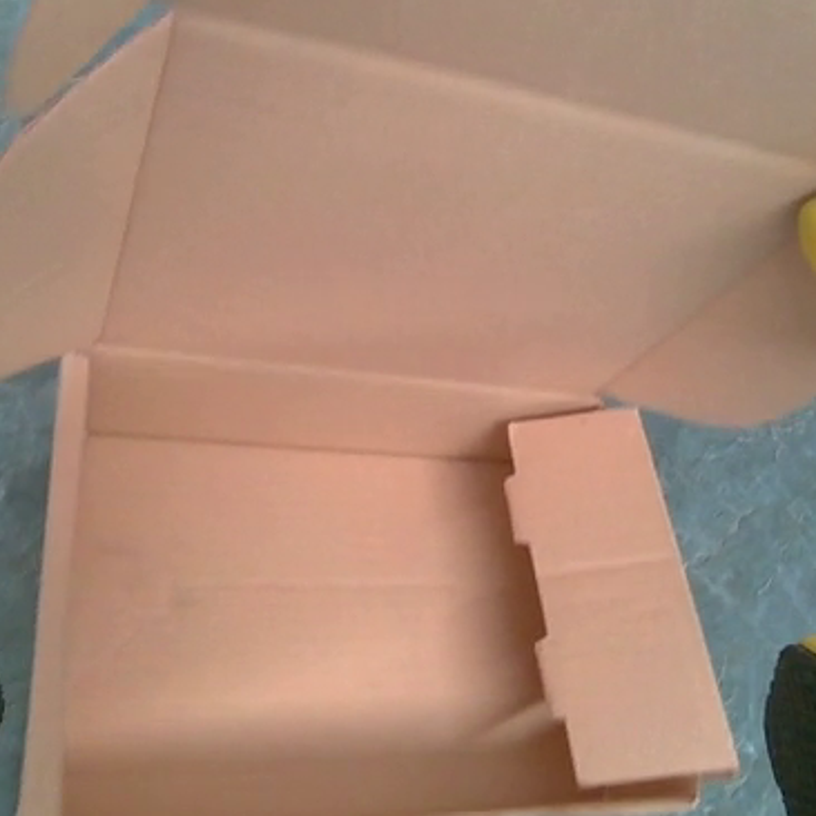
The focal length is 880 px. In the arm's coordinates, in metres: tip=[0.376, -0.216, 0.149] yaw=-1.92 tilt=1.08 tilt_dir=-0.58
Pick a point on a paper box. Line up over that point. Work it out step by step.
Paper box: at (460, 146)
Going straight down, the gripper lands at: (160, 805)
Error right in the image ≈ 0.017 m
Error up in the image ≈ 0.091 m
Image right, in the arm's axes = (cos(yaw), sin(yaw)) = (cos(-1.92), sin(-1.92)) = (-0.342, -0.940)
Image up, in the arm's axes = (-sin(yaw), cos(yaw)) = (0.940, -0.342)
Move = error right × image right + error up × image up = 0.017 × (-0.342, -0.940) + 0.091 × (0.940, -0.342) = (0.080, -0.047) m
Goal = tip + move = (0.376, -0.216) + (0.080, -0.047) = (0.456, -0.263) m
Length of the move = √(0.080² + (-0.047)²) = 0.093 m
Lined up to begin with (within 0.02 m)? 0.093 ≥ 0.02, so no
